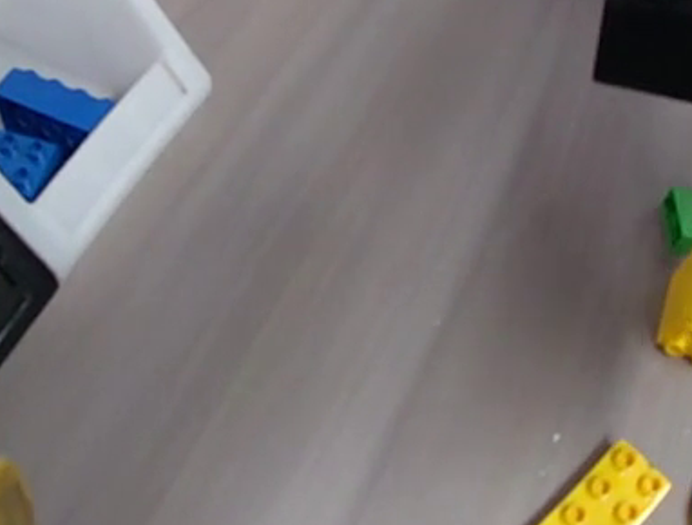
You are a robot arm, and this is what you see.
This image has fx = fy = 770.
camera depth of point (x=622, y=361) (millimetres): 320
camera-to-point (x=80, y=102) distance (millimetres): 329
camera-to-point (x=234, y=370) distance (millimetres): 308
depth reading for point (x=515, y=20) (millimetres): 424
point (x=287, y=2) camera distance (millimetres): 418
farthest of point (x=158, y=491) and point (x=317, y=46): point (x=317, y=46)
